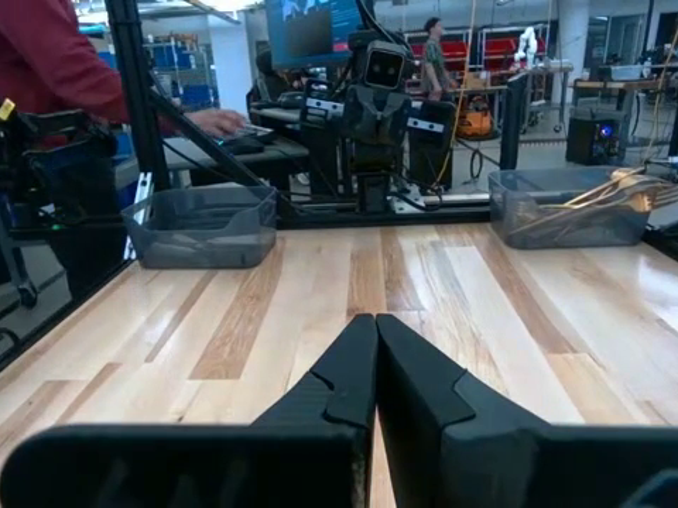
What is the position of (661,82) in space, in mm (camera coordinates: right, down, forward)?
(3038, -1617, 4342)

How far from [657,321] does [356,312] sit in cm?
29.2

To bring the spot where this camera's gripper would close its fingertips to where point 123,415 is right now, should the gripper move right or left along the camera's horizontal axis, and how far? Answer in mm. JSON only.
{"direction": "left", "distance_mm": 178}

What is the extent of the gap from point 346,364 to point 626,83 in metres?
5.431

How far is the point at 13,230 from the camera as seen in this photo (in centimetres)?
81.1

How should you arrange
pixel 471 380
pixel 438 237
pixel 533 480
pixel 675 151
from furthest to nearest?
pixel 675 151
pixel 438 237
pixel 471 380
pixel 533 480

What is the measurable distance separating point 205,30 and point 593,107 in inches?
153.90

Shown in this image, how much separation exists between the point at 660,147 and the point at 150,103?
5.309m

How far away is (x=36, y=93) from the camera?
0.891 metres

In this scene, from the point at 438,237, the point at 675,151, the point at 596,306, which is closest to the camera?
the point at 596,306

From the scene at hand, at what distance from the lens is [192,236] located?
61.5 cm

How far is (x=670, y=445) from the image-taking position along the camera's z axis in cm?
3.5

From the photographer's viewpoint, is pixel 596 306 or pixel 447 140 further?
pixel 447 140

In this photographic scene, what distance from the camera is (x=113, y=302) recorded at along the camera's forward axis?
0.544 metres

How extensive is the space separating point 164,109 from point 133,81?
59mm

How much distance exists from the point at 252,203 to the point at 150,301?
24.5 centimetres

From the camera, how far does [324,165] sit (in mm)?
1126

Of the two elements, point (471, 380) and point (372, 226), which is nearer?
point (471, 380)

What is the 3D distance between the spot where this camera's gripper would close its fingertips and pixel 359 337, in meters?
0.020

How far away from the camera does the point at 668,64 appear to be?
428.3cm

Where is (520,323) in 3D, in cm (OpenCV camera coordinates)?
(17.7, 6.9, 45.1)

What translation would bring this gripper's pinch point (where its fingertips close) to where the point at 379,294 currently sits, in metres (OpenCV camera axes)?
(0.036, 0.027, 0.419)

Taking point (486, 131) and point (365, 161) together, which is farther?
point (486, 131)

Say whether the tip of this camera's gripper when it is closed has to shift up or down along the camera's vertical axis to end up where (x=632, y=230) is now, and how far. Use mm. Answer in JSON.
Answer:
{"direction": "up", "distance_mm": 50}

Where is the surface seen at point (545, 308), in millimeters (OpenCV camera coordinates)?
(214, 57, 478)

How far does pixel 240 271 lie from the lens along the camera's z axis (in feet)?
2.012

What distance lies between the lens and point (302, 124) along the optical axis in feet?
1.866
